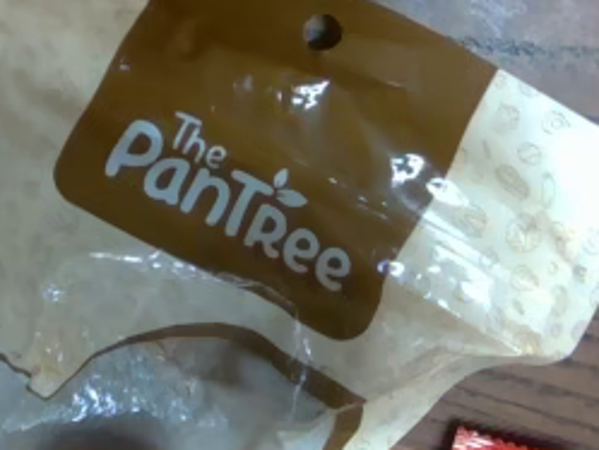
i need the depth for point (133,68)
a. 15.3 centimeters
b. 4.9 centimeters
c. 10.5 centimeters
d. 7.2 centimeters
a.

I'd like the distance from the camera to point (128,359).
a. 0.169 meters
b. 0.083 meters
a.

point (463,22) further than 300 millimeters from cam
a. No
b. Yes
a.

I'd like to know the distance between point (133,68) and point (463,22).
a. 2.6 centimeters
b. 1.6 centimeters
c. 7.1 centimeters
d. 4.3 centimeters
c.

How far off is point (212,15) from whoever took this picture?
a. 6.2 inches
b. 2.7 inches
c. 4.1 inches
a.

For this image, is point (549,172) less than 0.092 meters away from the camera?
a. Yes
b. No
b.

